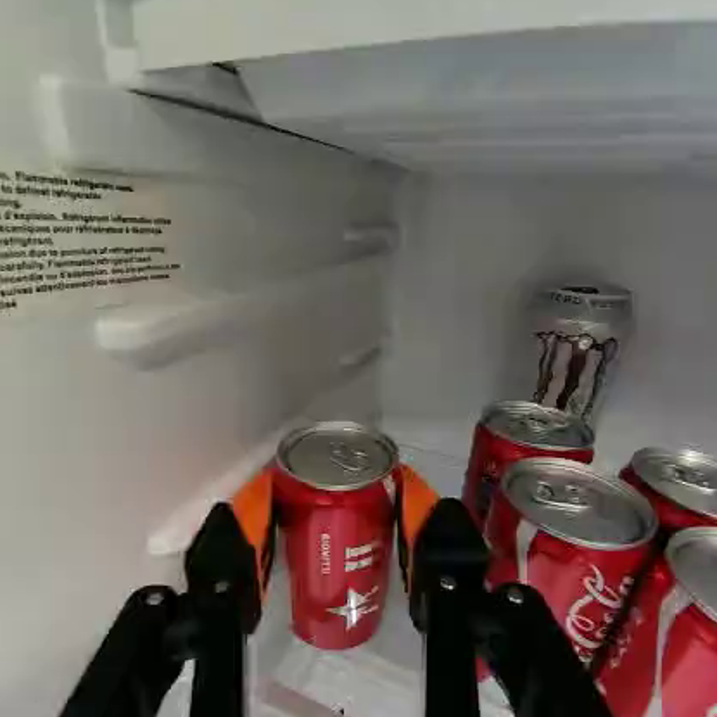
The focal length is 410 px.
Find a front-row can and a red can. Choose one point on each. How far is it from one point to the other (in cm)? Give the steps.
Front-row can: pixel (567, 529), depth ≈ 14.0 cm
Red can: pixel (334, 484), depth ≈ 14.2 cm
Offset in the image plane ≈ 8.1 cm
Depth offset = 14.2 - 14.0 = 0.2 cm
Straight-line distance = √(offset in the image plane² + depth offset²) = √(8.1² + 0.2²) = 8.1 cm
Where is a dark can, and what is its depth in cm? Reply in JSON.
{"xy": [690, 486], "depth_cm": 16.7}
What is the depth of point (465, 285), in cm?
33.1
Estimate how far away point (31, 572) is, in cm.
11.8
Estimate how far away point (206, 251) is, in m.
0.15
